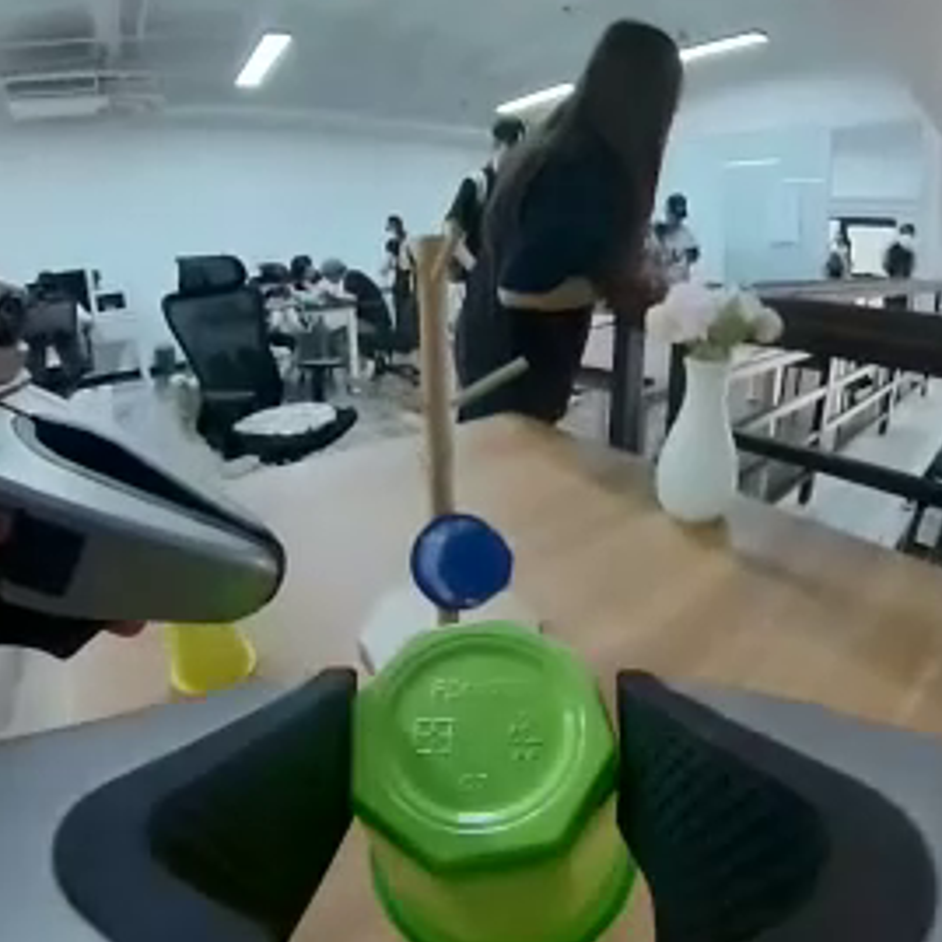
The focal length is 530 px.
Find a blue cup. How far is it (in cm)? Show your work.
Location: (460, 558)
Opposite edges: (426, 597), (493, 531)
Apparent size = √((493 − 426)² + (597 − 531)²) = 94 px
Physical size ≈ 6.2 cm
Distance = focal length × physical size ÷ apparent size = 530 × 6.2 ÷ 94 = 35.0 cm
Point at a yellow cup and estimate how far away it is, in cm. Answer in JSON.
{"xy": [208, 649], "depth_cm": 38.0}
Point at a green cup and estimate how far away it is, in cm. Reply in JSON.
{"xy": [488, 817], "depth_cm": 7.5}
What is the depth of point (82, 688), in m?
0.360
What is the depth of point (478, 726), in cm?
8.7
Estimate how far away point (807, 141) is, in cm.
425.0
